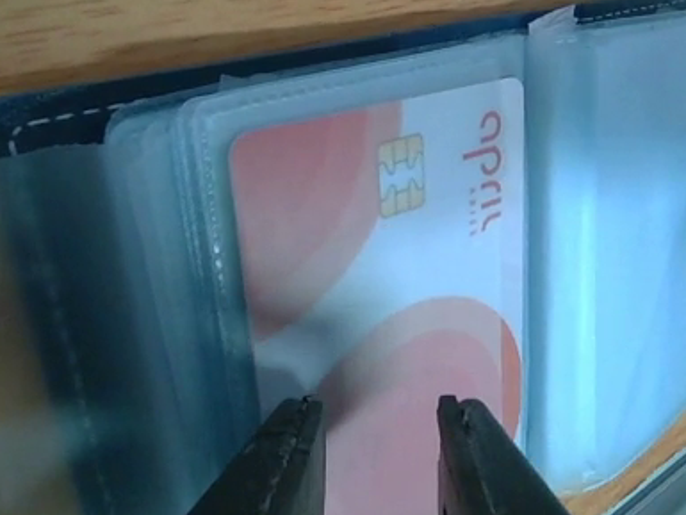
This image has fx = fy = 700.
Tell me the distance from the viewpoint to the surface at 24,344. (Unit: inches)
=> 3.4 inches
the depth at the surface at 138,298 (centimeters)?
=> 8.6 centimeters
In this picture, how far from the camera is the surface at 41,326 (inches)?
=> 3.3 inches
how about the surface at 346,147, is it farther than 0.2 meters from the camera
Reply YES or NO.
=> NO
